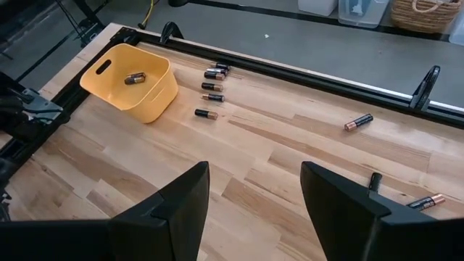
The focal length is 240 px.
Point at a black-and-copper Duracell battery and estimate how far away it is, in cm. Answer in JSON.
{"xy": [366, 119], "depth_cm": 41.5}
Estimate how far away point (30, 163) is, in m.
0.55
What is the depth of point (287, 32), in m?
1.87
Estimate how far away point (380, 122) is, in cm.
41.8
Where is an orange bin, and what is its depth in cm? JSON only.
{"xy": [150, 95], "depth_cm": 47.2}
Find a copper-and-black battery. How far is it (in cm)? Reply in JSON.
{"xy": [204, 113], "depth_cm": 50.0}
